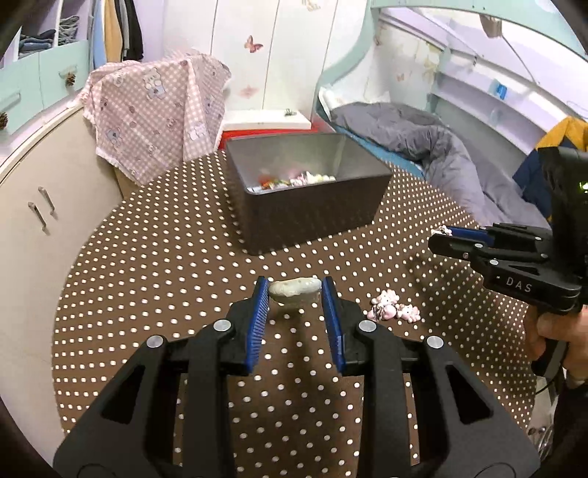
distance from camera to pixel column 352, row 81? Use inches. 56.7 in
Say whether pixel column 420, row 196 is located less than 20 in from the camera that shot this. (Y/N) Y
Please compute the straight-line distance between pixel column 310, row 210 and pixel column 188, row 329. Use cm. 13.3 cm
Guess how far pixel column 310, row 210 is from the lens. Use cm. 18.4 cm
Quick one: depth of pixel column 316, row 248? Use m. 0.211 m
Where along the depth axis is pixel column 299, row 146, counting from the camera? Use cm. 24.2 cm
